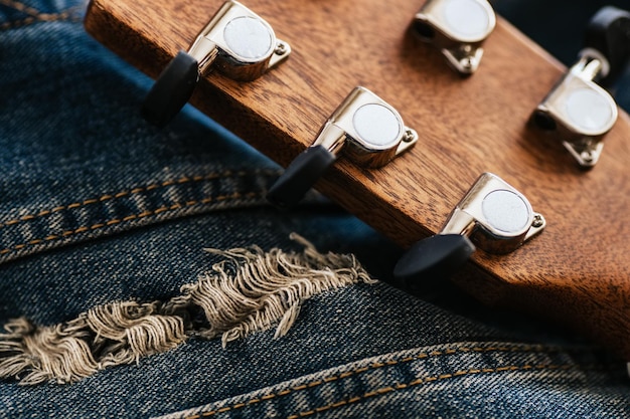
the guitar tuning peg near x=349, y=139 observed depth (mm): 239
